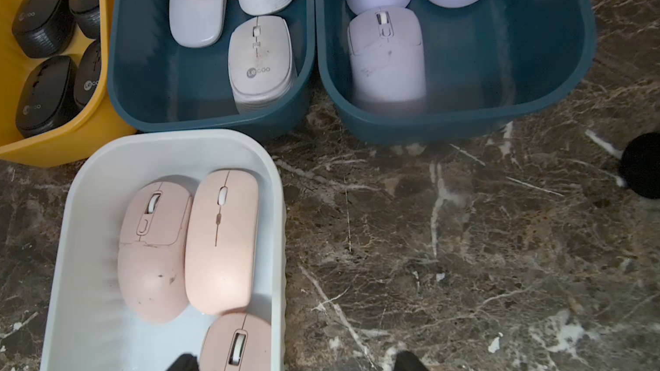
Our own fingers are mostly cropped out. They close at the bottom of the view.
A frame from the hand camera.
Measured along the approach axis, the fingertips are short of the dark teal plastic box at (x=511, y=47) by 202 millimeters.
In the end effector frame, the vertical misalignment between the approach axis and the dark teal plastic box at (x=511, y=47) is 86 millimeters up.
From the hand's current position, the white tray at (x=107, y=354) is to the left.
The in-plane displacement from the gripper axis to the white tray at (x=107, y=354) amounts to 155 millimeters left and 123 millimeters down.
